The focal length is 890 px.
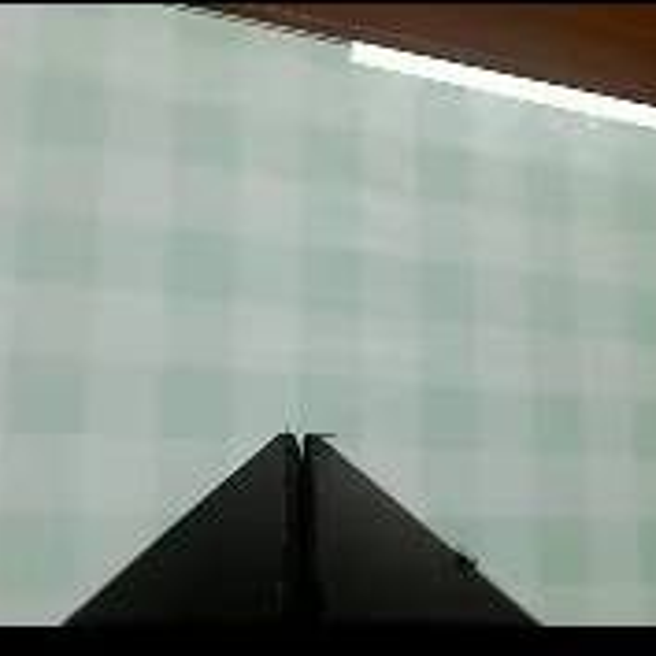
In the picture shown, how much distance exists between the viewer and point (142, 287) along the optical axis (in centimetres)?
48.2

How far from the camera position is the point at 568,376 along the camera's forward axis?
0.578 m

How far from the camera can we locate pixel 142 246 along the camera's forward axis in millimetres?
487

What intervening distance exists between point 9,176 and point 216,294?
126 millimetres

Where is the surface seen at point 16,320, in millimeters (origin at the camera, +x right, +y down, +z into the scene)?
(-159, -4, 453)

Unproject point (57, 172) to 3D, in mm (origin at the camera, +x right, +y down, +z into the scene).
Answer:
(-146, -84, 477)

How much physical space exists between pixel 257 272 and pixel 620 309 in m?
0.258

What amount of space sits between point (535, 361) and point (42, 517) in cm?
31.2

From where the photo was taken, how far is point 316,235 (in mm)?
529

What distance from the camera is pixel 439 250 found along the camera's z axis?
56.0cm

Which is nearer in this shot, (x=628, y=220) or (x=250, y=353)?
(x=250, y=353)

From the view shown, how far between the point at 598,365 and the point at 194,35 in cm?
33.0

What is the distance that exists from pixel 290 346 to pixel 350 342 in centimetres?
3.7

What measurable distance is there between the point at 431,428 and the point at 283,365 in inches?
3.91

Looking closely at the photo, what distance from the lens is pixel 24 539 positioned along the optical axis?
0.433 metres

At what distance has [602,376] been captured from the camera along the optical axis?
588 mm

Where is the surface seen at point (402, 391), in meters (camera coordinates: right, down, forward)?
(0.044, 0.037, 0.529)

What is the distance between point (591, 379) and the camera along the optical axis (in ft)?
1.916

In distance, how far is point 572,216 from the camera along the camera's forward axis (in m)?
0.605

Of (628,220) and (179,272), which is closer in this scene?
(179,272)
